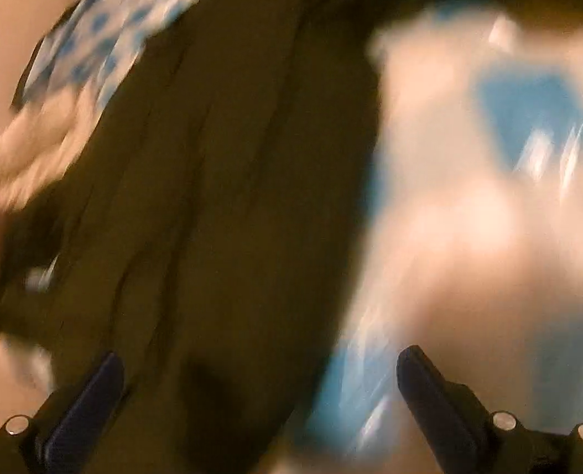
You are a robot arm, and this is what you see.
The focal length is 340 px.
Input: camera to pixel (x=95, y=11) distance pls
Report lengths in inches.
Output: 25.8
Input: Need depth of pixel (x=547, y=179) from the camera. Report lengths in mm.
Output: 141
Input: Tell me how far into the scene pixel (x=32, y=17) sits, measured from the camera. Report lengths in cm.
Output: 85.7
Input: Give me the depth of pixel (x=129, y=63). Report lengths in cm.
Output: 64.9
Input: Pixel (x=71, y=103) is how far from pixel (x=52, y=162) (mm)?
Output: 177
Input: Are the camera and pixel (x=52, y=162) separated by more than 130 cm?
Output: No.
